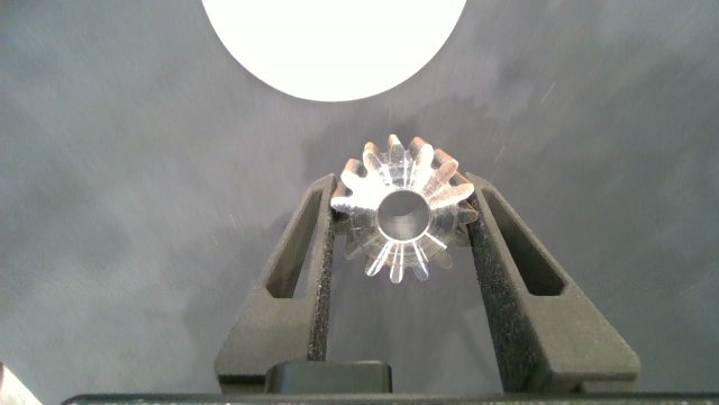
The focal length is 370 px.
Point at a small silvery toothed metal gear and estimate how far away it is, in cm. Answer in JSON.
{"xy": [402, 191], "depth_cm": 10.8}
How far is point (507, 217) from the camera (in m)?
0.097
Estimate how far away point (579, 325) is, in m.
0.069
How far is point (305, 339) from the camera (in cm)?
6.7
